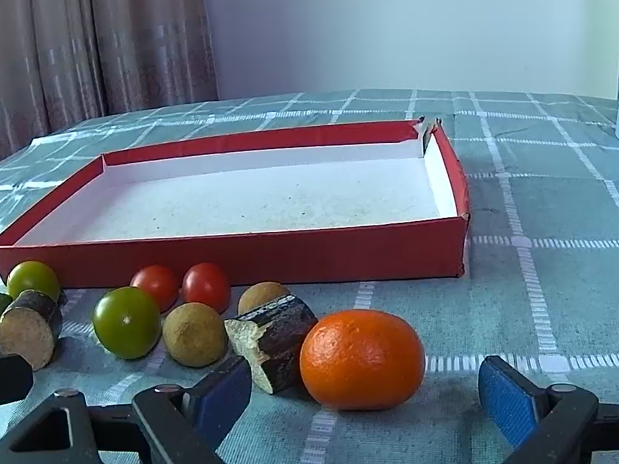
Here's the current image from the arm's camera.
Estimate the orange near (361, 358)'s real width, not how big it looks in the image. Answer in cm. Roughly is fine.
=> 4 cm
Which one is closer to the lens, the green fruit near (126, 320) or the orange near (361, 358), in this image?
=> the orange
